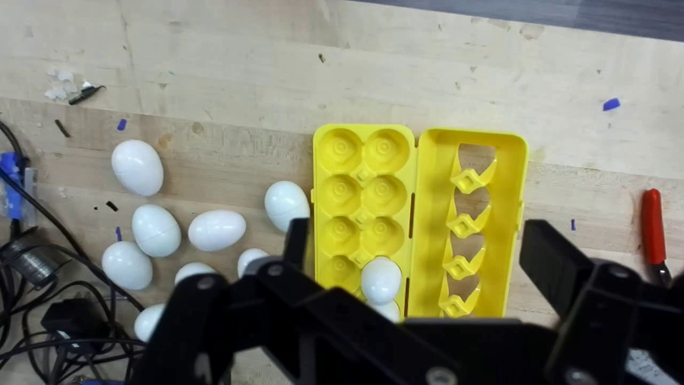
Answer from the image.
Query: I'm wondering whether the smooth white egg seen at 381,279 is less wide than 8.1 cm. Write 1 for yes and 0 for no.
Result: 1
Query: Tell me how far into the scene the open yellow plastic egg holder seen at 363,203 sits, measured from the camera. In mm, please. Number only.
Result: 418
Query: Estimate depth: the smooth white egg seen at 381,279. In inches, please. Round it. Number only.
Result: 16
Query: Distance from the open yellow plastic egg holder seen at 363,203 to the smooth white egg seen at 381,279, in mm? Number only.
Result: 83
